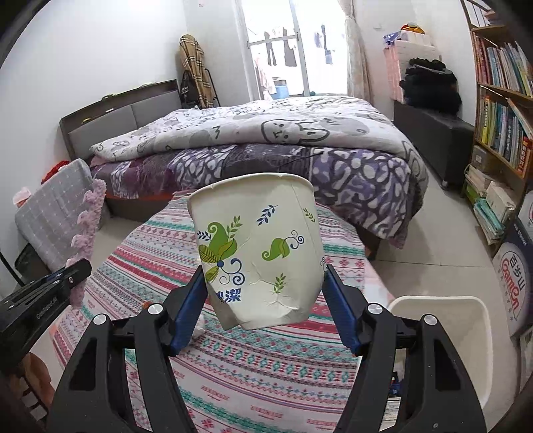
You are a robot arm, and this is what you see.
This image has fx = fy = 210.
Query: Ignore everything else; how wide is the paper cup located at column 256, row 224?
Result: 2.5 inches.
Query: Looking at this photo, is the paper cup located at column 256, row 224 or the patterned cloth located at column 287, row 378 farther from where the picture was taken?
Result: The patterned cloth.
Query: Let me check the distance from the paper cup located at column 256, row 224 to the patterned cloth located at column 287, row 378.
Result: 8.7 inches.
